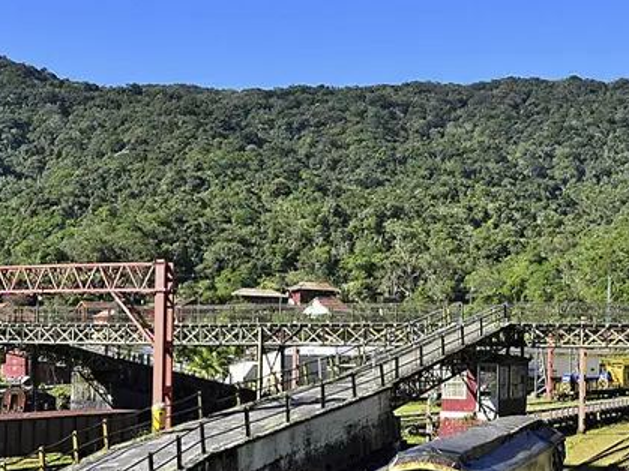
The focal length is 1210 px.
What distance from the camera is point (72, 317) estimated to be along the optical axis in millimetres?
68402

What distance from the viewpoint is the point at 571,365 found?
3087 inches

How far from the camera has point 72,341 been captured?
61.5 metres

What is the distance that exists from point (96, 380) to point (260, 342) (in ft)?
37.6

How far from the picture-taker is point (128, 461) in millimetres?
25527

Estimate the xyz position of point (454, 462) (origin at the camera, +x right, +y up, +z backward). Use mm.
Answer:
(2450, -3995, -20926)

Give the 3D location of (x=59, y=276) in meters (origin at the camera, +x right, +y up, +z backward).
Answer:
(-11.80, -1.98, -57.11)

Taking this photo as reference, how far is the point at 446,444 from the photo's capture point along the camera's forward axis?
75.3ft

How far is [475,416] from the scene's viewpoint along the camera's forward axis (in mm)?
37118

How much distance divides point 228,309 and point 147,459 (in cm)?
3799

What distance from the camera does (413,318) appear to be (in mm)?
55571

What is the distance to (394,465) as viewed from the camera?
21.2 metres

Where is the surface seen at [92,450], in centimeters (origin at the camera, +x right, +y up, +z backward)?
(-841, -819, -4599)

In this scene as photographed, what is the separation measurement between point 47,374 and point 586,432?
37.5 metres

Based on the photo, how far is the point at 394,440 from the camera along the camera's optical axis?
33304 mm

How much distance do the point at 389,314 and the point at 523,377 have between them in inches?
849

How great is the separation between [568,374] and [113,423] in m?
38.6
